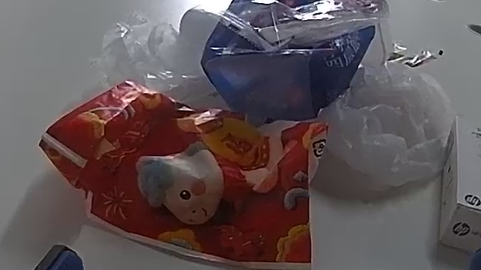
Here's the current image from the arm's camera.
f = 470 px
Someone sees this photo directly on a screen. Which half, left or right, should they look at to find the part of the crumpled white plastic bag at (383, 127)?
right

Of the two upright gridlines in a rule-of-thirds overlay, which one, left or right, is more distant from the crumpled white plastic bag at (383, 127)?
left

